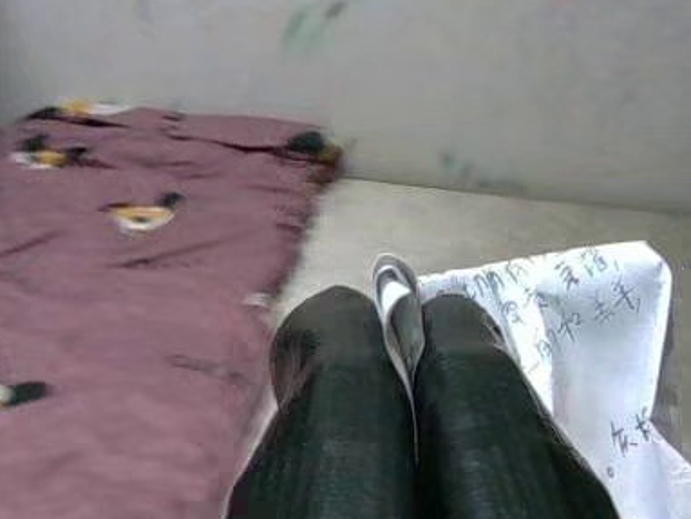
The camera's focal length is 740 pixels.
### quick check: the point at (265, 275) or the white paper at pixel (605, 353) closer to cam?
The white paper at pixel (605, 353)

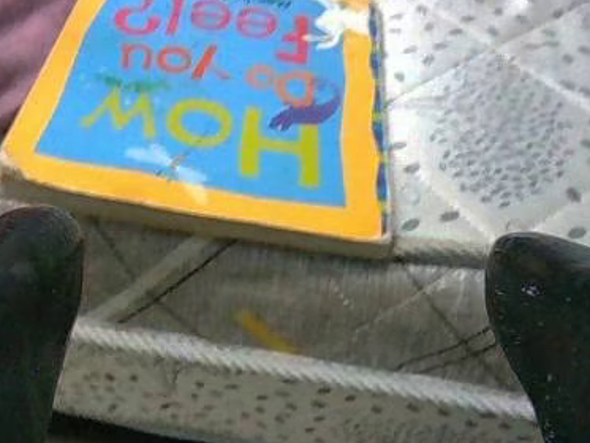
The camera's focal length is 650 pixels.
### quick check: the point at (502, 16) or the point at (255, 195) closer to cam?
The point at (255, 195)

